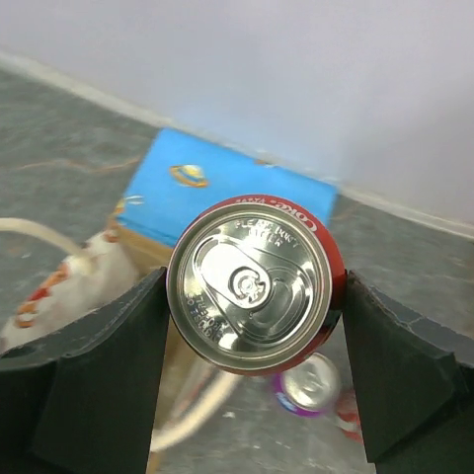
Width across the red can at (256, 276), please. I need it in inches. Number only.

2

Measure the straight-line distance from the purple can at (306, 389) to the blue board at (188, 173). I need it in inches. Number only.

14

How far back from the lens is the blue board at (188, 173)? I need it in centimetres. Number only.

57

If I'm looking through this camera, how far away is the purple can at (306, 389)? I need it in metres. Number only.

0.36

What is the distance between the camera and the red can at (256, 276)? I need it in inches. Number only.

5

